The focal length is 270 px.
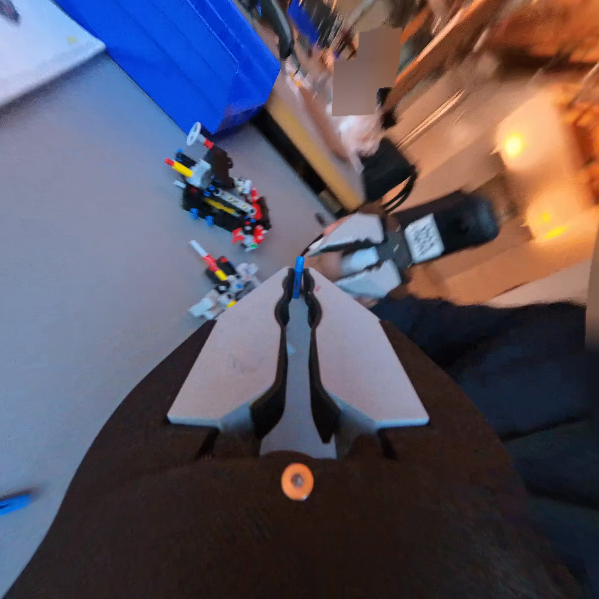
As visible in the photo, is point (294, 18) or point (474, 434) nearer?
point (474, 434)

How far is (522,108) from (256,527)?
5.807m

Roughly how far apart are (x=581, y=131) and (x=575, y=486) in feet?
18.122

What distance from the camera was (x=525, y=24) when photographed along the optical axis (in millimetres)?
3350

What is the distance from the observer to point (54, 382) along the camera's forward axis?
131mm

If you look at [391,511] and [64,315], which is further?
[64,315]

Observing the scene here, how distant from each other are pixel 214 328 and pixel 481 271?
5.242m

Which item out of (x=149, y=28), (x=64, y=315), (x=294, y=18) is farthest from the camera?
(x=294, y=18)

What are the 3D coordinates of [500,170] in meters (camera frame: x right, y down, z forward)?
(3.281, -2.121, 4.321)

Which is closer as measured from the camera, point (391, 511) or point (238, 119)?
point (391, 511)

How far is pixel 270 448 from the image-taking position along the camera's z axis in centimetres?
20.5

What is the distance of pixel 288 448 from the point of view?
218mm

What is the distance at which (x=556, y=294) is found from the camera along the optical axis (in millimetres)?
2926

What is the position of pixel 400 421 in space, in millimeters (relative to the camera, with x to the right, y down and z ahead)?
(24, 29, 65)

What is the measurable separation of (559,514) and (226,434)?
0.285 meters

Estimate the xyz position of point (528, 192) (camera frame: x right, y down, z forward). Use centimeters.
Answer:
(363.6, -171.0, 421.0)

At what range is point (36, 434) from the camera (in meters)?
0.119

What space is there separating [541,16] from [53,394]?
17.973ft

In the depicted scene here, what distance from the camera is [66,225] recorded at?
0.169 meters

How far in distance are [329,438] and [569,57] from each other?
5.357 meters

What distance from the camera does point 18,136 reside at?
0.566ft

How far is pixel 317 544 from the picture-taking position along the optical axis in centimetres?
4.3

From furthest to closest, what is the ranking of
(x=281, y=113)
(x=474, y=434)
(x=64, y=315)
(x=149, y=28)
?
(x=281, y=113) → (x=149, y=28) → (x=64, y=315) → (x=474, y=434)
